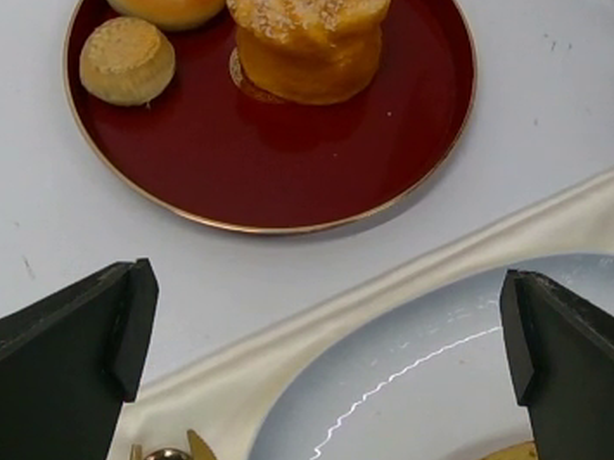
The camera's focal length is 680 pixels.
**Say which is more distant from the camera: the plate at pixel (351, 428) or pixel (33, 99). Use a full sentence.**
Of the plate at pixel (351, 428) and pixel (33, 99), the one farther from the camera is pixel (33, 99).

